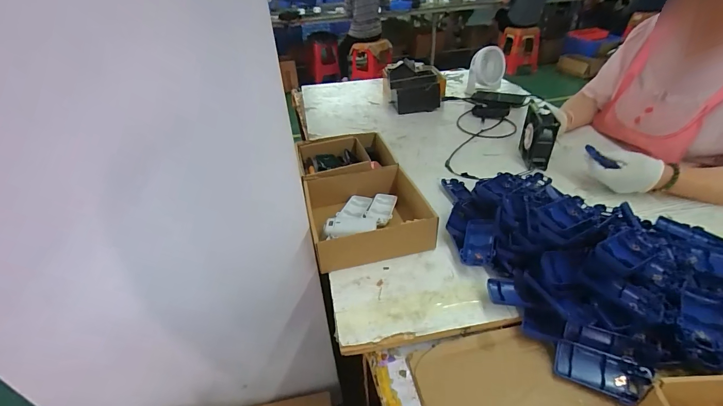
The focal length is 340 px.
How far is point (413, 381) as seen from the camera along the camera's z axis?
43.7 cm

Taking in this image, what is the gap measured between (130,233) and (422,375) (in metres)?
0.469

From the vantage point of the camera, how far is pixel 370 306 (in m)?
0.503

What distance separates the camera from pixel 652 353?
0.405 metres

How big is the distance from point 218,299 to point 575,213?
0.595 m

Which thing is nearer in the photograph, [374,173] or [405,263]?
[405,263]

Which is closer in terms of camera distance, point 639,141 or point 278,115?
point 278,115

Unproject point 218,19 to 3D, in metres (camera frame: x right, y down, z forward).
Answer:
(-0.140, -0.179, 0.334)

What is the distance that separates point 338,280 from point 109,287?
36.0 cm

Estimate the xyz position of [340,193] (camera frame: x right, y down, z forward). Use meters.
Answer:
(-0.045, -0.019, 0.711)

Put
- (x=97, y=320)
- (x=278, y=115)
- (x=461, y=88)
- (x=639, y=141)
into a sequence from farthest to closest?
(x=461, y=88) → (x=639, y=141) → (x=97, y=320) → (x=278, y=115)

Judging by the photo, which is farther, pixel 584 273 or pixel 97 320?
pixel 97 320

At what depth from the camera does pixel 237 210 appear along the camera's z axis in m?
0.516

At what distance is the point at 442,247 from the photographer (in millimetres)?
596

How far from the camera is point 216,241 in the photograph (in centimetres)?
54.3

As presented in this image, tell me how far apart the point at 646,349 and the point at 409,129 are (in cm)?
73.6

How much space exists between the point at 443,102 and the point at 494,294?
766 mm

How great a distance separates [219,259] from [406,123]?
2.248 ft

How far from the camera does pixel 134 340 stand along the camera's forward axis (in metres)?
0.599

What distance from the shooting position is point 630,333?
0.408m

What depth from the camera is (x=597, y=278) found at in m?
0.456

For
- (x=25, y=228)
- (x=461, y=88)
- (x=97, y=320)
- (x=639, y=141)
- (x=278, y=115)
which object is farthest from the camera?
(x=461, y=88)

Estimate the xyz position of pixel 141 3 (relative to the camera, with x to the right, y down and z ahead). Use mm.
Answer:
(-212, -193, 329)
